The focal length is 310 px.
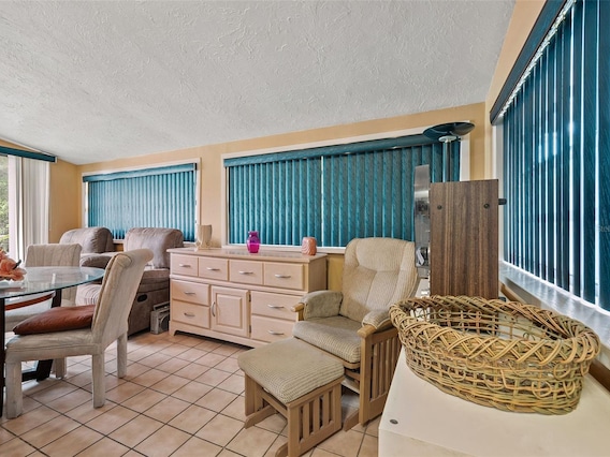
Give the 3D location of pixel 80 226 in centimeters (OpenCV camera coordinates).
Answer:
(-367, -3, 481)

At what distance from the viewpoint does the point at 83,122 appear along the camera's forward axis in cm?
333

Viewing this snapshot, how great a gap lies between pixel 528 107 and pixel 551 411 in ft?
4.91

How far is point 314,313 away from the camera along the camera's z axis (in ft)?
7.45

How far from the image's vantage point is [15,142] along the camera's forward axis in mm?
3950

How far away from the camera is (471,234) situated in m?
1.08

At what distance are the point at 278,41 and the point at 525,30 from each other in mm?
1320

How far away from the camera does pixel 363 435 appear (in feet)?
5.71

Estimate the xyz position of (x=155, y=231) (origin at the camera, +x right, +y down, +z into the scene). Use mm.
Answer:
(-1903, 34, 3779)

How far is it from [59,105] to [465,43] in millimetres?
3635

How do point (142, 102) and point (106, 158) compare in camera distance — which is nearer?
point (142, 102)

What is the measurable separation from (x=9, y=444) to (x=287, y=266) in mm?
1973

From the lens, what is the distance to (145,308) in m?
3.21

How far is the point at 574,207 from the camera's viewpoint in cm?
107

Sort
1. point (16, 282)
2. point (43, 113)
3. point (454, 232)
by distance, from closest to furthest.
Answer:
point (454, 232) → point (16, 282) → point (43, 113)

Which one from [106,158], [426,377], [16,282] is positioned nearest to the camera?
[426,377]

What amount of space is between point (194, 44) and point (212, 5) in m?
0.37

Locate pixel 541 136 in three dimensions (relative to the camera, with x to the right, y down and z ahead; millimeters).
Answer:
(1024, -399, 1374)

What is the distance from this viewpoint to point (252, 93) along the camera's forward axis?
256cm

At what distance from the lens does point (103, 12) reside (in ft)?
5.98

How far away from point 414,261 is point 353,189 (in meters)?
1.00

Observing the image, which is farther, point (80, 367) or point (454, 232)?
point (80, 367)

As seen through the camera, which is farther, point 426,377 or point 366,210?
point 366,210
